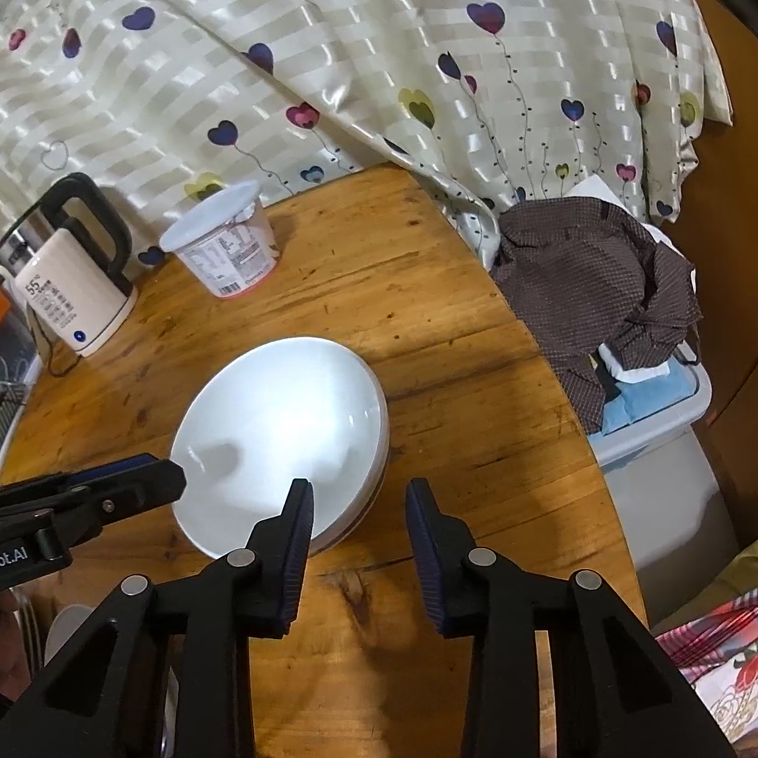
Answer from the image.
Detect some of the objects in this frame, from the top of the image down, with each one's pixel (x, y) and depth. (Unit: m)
1. white plastic tub: [227, 241]; 0.291 m
2. brown checkered cloth: [582, 274]; 0.426 m
3. light blue cloth: [637, 402]; 0.435 m
4. white bowl: [283, 411]; 0.182 m

